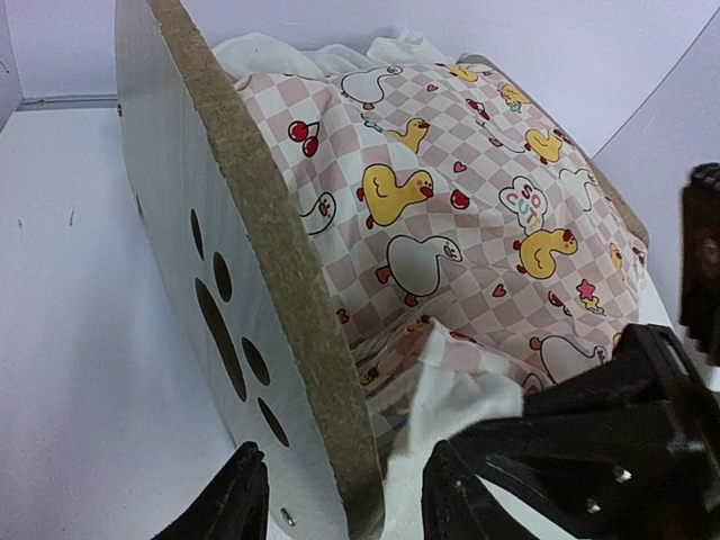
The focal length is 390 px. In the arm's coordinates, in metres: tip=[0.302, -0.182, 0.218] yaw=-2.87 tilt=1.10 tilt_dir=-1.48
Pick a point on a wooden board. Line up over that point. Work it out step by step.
Wooden board: at (236, 258)
Where the gripper would land: (347, 462)
Gap right in the image ≈ -0.036 m
Gap up in the image ≈ 0.038 m
Image right, in the arm's axes = (cos(yaw), sin(yaw)) = (cos(-2.87), sin(-2.87)) = (-0.963, -0.268)
Image up, in the arm's axes = (-sin(yaw), cos(yaw)) = (0.268, -0.963)
Move = gap right × image right + gap up × image up = -0.036 × (-0.963, -0.268) + 0.038 × (0.268, -0.963) = (0.045, -0.027) m
New position = tip + move = (0.302, -0.182) + (0.045, -0.027) = (0.347, -0.209) m
Length of the move = √(0.045² + (-0.027)²) = 0.052 m
Already lined up (within 0.02 m)? 0.052 ≥ 0.02, so no
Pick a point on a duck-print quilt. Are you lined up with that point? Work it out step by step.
Duck-print quilt: at (435, 186)
Where the gripper would land: (347, 462)
Gap right in the image ≈ 0.064 m
Gap up in the image ≈ 0.155 m
Image right, in the arm's axes = (cos(yaw), sin(yaw)) = (cos(-2.87), sin(-2.87)) = (-0.963, -0.268)
Image up, in the arm's axes = (-sin(yaw), cos(yaw)) = (0.268, -0.963)
Move = gap right × image right + gap up × image up = 0.064 × (-0.963, -0.268) + 0.155 × (0.268, -0.963) = (-0.020, -0.166) m
New position = tip + move = (0.302, -0.182) + (-0.020, -0.166) = (0.282, -0.348) m
Length of the move = √((-0.020)² + (-0.166)²) = 0.167 m
Lined up (within 0.02 m)? 0.167 ≥ 0.02, so no
